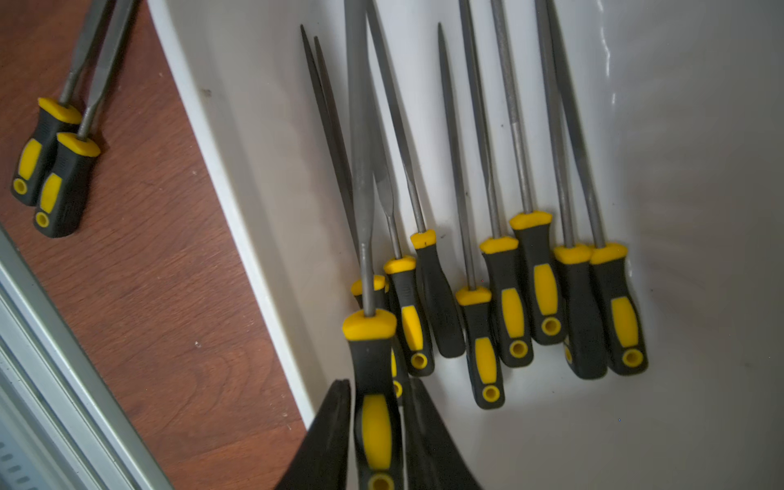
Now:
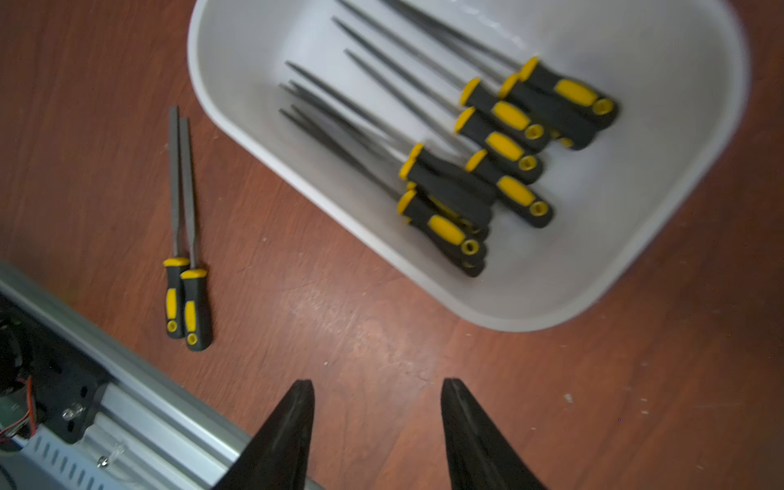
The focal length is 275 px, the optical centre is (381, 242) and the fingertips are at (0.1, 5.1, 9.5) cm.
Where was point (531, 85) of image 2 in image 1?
[593, 274]
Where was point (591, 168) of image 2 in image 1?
[573, 397]
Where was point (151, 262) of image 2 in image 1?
[27, 78]
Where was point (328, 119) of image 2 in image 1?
[359, 105]
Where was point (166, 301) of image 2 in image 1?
[24, 151]
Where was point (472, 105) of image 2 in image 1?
[519, 240]
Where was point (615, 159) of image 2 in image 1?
[603, 406]
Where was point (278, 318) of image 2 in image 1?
[169, 265]
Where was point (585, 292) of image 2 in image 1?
out of view
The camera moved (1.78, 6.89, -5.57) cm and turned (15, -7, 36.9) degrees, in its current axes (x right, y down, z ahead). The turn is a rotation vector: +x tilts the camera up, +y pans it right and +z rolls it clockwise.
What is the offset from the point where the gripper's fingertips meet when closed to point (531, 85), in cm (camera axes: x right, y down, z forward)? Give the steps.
Same point in image 1: (593, 274)
Lens distortion: small
Corrected for the turn = (593, 274) rotated by (-15, 7, -36.9) degrees = (647, 188)
Shift in x = 647 - 531 = 116 px
Pixels from centre = 647 - 381 = 266 px
Depth = (focal length * move right - pixels from centre * move ahead) / shift = (275 * 1.78 - 266 * (-5.57)) / 116 = (489.5 - (-1481.62)) / 116 = 1971.12 / 116 = 17.0 cm
Right of the camera ~ 9.3 cm
Down from the camera ~ -9.1 cm
From the fingertips = (right, down, depth) - fingertips = (9.3, -9.1, 17.0) - (0.1, 5.1, 9.5) = (9.2, -14.2, 7.5) cm
Between the fingers? no
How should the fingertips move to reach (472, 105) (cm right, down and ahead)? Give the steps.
Same point in image 1: (519, 240)
Lens distortion: small, but non-square pixels can throw off triangulation
Depth ~ 17.9 cm
Right of the camera ~ 5.9 cm
Down from the camera ~ -8.3 cm
From the fingertips = (right, down, depth) - fingertips = (5.9, -8.3, 17.9) - (0.1, 5.1, 9.5) = (5.8, -13.4, 8.4) cm
Between the fingers? no
